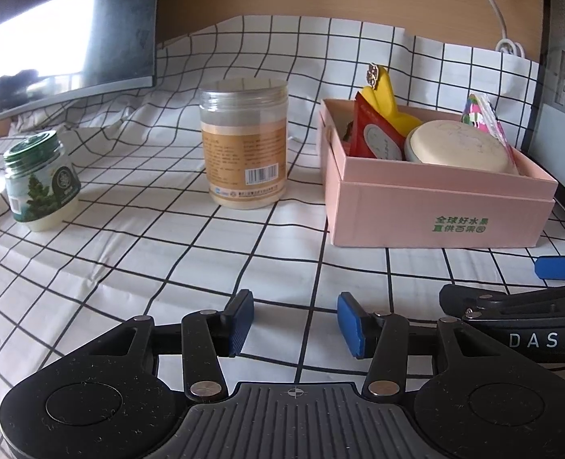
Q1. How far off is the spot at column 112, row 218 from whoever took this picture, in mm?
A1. 245 mm.

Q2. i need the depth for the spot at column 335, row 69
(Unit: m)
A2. 0.379 m.

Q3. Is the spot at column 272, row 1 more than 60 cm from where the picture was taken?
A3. Nope.

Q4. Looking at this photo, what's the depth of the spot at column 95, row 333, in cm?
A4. 14.7 cm.

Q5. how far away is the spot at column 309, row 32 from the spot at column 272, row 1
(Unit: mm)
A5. 86 mm.

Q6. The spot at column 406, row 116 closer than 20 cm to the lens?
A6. Nope.

